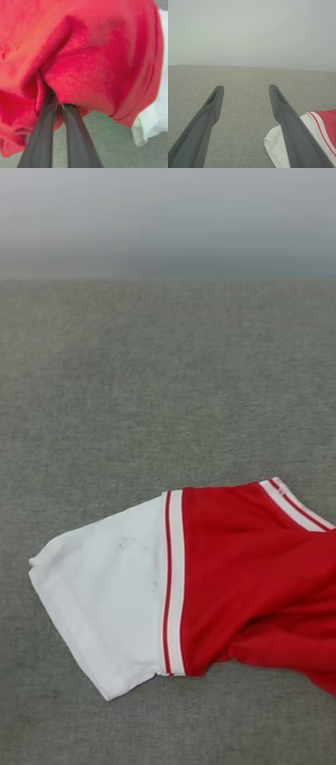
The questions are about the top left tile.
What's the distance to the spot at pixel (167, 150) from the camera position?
5.3 in
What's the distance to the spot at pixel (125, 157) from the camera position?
5.4 in
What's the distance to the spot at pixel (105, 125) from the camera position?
5.3 in
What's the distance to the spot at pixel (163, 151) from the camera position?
5.3 in
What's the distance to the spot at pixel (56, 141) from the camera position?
5.3 in
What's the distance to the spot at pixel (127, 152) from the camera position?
5.4 in
